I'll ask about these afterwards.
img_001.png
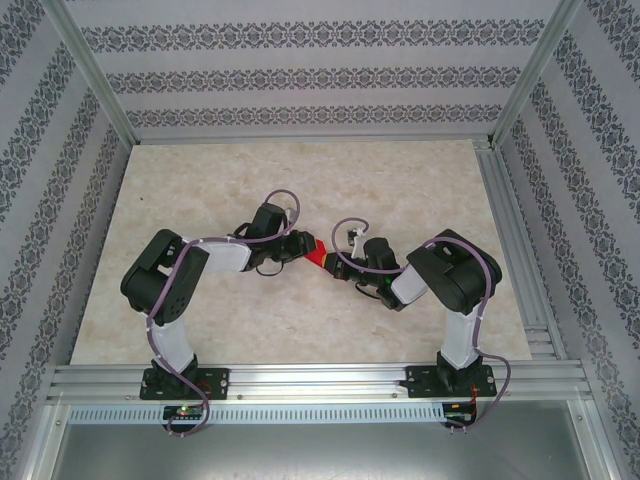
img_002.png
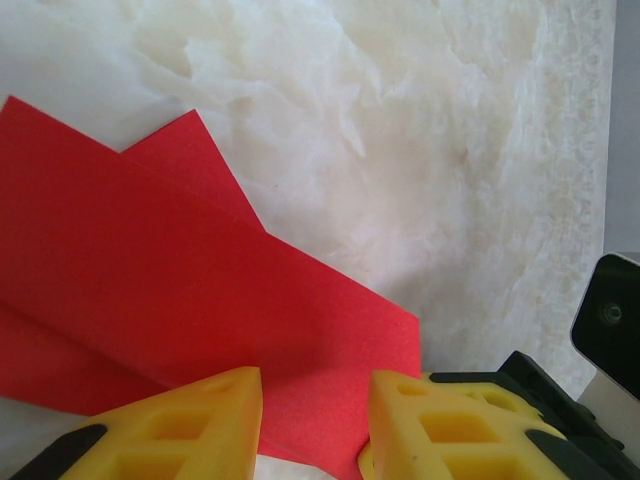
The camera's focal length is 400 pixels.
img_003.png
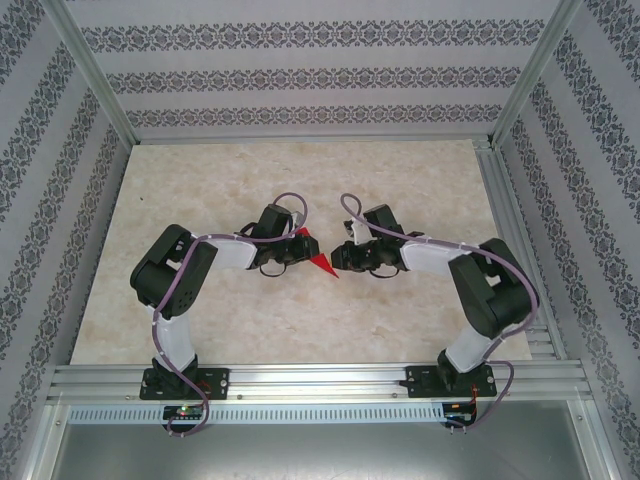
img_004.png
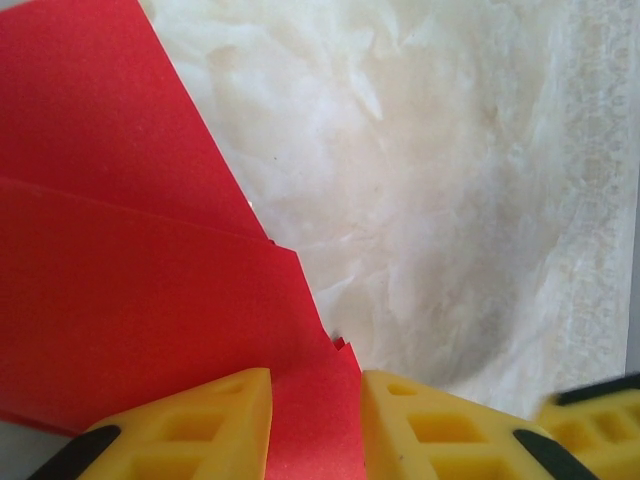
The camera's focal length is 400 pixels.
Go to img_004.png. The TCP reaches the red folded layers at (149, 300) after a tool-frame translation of 0.031 m to the left, 0.031 m up and 0.009 m back.
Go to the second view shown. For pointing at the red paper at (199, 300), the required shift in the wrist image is up.
